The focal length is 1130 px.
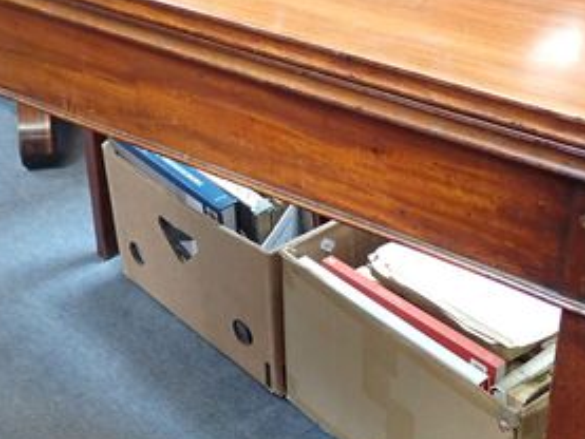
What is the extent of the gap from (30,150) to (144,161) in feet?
1.84

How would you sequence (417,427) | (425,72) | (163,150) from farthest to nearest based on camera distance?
(417,427) > (163,150) > (425,72)

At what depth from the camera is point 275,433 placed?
157 cm

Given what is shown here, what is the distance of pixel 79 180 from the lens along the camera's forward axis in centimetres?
217

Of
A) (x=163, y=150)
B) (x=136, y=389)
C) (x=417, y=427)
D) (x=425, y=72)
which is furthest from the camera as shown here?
(x=136, y=389)

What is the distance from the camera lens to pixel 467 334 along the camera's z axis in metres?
1.34

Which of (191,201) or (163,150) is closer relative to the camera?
(163,150)

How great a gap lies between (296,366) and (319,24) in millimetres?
804

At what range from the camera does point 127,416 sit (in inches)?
63.6

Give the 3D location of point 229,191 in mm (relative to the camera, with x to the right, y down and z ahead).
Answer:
(-89, -40, 1596)

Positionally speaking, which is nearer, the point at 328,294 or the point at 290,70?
the point at 290,70

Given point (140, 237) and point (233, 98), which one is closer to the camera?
point (233, 98)

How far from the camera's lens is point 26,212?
82.0 inches

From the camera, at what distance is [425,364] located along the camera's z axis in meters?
1.31

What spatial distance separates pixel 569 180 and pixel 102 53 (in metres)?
0.43

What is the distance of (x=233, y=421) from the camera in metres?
1.60

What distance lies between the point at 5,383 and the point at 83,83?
81cm

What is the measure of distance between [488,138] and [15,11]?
48cm

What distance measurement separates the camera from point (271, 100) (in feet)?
2.87

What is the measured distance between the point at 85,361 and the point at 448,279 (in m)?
0.62

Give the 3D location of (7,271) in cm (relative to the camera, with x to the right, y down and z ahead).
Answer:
(-48, 9, 192)

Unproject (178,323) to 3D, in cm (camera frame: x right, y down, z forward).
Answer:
(-18, 17, 178)

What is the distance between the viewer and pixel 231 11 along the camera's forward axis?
0.87 meters
